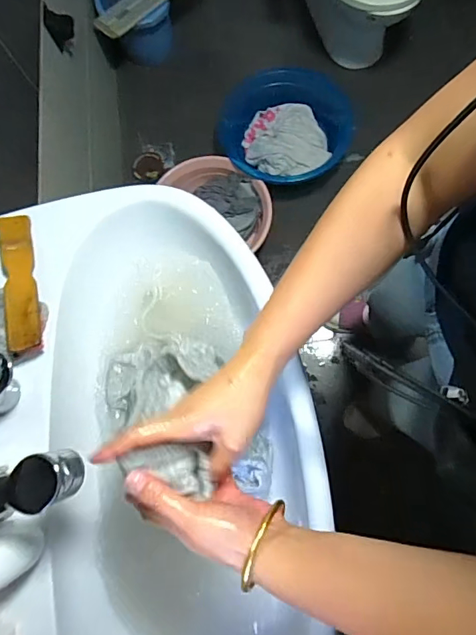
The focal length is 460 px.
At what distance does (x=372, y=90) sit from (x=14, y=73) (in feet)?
3.923

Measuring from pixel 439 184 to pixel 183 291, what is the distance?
48.5 cm

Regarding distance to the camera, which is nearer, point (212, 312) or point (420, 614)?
point (420, 614)

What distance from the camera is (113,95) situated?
1.547 metres

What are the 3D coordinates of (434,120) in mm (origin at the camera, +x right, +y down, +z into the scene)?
(151, -153, 318)

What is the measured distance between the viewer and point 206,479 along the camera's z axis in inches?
17.97

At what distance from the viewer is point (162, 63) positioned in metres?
1.499

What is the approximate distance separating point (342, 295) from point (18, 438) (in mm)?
498

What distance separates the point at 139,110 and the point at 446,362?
1527mm

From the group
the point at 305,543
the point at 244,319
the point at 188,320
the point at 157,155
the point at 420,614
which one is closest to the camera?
the point at 420,614

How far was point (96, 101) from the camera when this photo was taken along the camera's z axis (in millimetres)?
1538

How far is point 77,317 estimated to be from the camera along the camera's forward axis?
0.768m

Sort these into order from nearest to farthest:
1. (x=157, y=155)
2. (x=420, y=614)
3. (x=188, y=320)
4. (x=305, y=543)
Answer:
(x=420, y=614)
(x=305, y=543)
(x=188, y=320)
(x=157, y=155)

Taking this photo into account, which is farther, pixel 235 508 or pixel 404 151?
pixel 235 508

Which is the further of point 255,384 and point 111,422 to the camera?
point 111,422

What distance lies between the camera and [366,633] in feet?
1.176

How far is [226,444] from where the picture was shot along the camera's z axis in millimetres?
413

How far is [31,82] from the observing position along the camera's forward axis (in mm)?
971

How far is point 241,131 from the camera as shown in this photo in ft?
4.927

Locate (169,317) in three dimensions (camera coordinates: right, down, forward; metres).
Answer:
(-0.107, -0.012, 0.753)

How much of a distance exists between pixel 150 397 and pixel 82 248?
0.286 metres

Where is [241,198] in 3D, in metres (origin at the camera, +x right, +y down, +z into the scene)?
(0.013, -0.387, 1.388)

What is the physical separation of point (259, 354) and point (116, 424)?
40.6 centimetres
